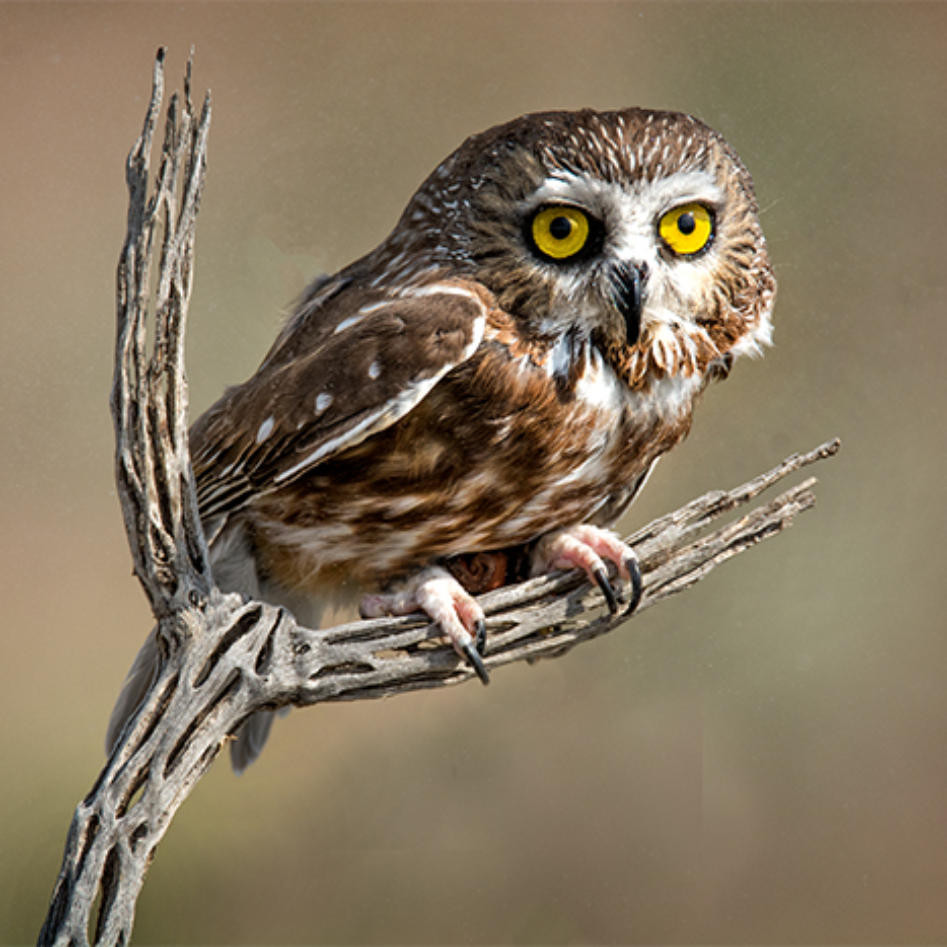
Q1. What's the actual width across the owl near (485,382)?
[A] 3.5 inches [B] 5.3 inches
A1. A

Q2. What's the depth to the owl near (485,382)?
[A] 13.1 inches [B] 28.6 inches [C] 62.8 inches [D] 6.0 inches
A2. A

